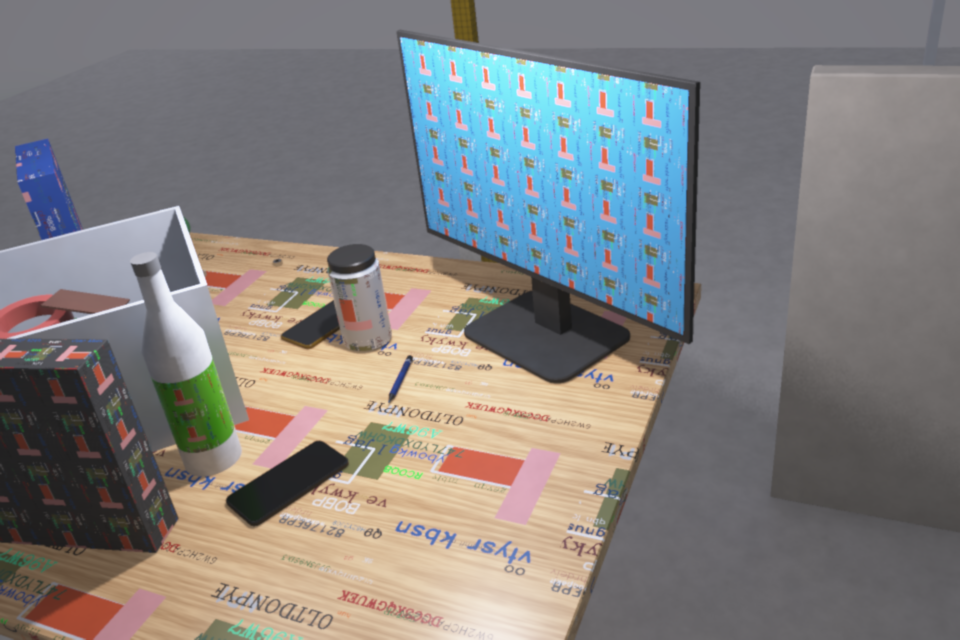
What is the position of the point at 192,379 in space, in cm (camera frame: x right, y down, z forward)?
(-35.0, 7.2, 104.0)

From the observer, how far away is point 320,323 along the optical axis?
1.398 metres

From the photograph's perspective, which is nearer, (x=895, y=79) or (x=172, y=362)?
(x=172, y=362)

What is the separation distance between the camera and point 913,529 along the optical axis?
1.851 meters

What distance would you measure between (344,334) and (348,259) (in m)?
0.126

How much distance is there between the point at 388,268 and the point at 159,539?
0.687 meters

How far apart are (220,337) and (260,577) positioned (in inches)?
13.16

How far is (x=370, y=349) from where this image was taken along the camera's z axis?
4.322ft

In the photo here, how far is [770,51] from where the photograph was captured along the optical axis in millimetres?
4994

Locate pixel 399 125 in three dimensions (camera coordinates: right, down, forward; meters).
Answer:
(-0.430, -1.038, 4.562)

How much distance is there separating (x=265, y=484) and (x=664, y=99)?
66.5cm

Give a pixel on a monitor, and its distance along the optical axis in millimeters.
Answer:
(559, 192), 1140 millimeters

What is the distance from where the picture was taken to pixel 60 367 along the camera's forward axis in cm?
87.1

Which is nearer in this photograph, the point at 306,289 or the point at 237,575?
the point at 237,575

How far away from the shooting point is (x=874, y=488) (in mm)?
1851

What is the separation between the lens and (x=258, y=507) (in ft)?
3.406

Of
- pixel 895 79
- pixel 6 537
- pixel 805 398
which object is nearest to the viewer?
pixel 6 537

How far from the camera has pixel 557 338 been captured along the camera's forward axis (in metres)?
1.282
